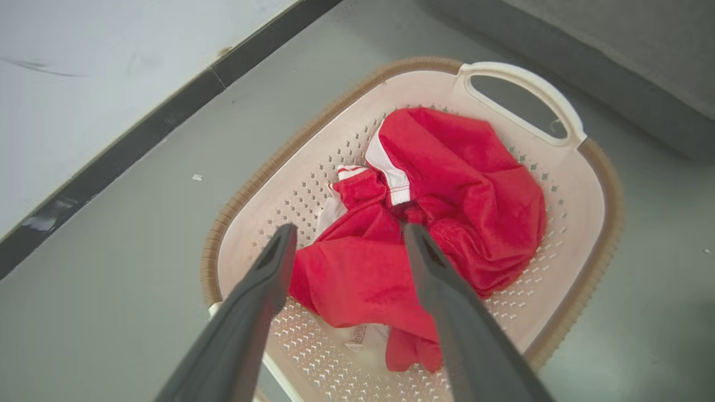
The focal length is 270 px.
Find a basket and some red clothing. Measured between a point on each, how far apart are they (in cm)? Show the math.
Basket: at (321, 372), depth ≈ 22.4 cm
Red clothing: at (445, 182), depth ≈ 25.7 cm
Offset in the image plane ≈ 19.6 cm
Depth offset = 25.7 - 22.4 = 3.3 cm
Distance = √(offset in the image plane² + depth offset²) = √(19.6² + 3.3²) = 19.9 cm
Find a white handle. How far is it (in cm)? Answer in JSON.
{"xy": [490, 68], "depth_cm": 21.3}
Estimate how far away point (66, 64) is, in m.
0.30
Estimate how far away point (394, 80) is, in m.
0.25
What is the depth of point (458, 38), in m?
0.44
